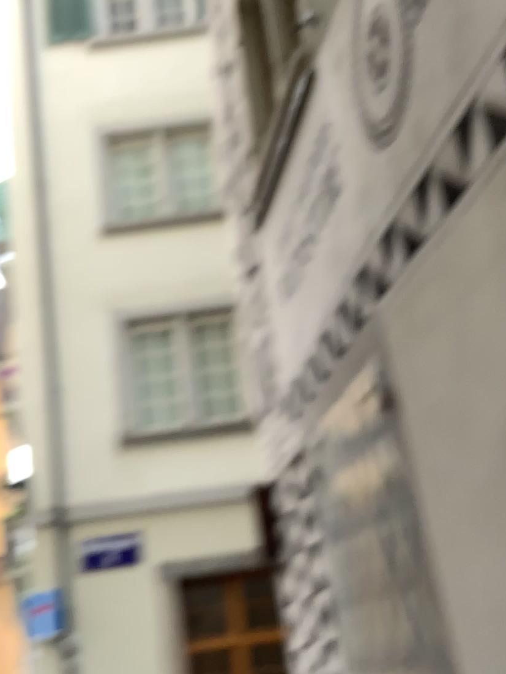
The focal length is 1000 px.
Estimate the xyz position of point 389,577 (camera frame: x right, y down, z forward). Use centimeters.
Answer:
(56, 98, 406)

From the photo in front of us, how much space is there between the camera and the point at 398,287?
375 cm

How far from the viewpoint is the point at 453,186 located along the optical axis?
3.19 m

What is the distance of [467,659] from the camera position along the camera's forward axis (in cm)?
333

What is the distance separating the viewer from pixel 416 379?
3601 millimetres

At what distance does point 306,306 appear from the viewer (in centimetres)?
486

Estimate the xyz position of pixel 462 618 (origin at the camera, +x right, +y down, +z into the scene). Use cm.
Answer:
(71, 95, 334)

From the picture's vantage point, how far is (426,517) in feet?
11.8

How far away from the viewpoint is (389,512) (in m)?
3.97

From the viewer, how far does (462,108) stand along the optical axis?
299 centimetres

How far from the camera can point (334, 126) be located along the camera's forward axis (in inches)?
170
